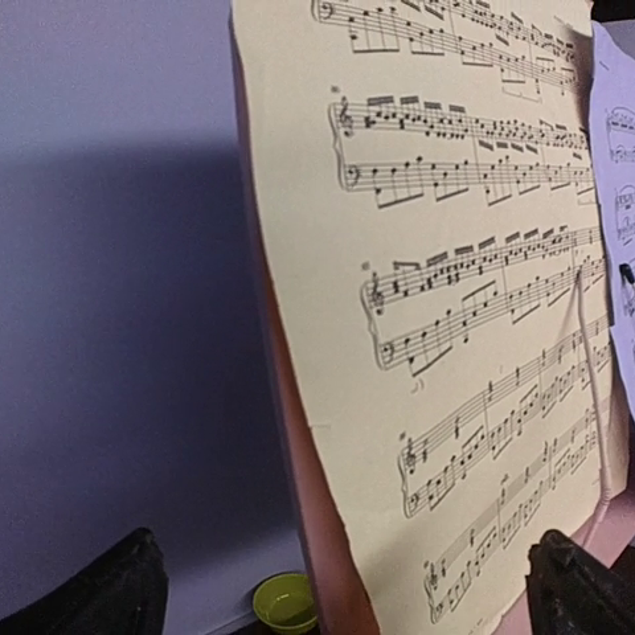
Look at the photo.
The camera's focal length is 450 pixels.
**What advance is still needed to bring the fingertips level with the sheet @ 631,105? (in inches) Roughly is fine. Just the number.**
8

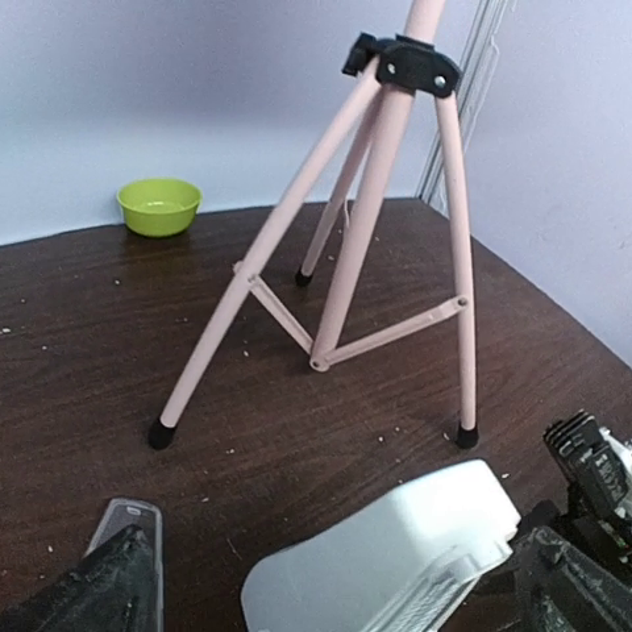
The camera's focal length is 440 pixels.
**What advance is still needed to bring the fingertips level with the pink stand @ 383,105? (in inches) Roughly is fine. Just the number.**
9

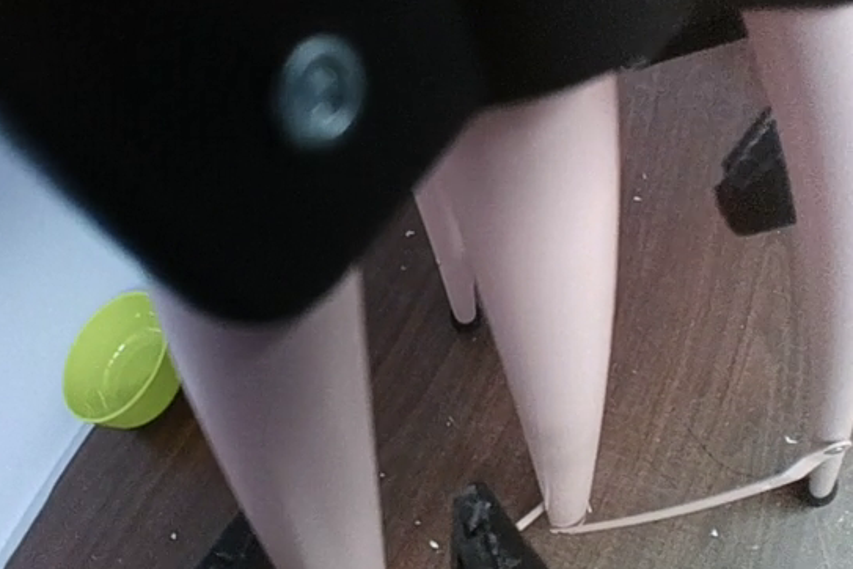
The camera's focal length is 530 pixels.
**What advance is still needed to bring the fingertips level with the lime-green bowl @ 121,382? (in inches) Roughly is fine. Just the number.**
9

